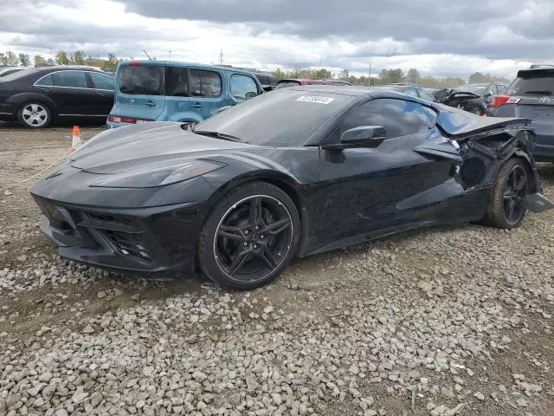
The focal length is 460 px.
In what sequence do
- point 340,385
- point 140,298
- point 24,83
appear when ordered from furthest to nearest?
point 24,83, point 140,298, point 340,385

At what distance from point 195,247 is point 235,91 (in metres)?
6.07

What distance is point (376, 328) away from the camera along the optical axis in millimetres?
2699

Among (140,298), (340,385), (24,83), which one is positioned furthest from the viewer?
(24,83)

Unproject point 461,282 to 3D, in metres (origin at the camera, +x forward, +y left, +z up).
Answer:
(3.35, -1.34, -0.54)

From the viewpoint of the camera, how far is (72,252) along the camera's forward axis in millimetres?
2699

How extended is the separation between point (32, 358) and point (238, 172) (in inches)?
55.7

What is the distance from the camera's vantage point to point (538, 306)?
3.11 m

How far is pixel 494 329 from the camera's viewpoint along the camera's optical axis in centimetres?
278

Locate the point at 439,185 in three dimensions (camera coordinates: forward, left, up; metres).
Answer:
(3.91, -1.37, 0.19)

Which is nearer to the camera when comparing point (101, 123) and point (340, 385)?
point (340, 385)

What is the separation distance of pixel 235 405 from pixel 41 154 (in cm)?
662

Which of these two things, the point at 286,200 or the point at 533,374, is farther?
the point at 286,200

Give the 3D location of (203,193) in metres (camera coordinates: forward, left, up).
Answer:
(2.59, 0.41, 0.08)

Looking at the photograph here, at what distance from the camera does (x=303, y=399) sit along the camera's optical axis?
6.90 ft

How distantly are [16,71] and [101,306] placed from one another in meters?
9.55

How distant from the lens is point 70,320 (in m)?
2.52

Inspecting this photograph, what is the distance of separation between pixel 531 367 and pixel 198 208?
78.4 inches

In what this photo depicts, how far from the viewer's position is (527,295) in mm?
3248

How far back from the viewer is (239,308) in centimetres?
275

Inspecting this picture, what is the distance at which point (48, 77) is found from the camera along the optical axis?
998 centimetres

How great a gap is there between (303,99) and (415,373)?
227 cm

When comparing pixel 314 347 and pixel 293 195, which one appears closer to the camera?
pixel 314 347
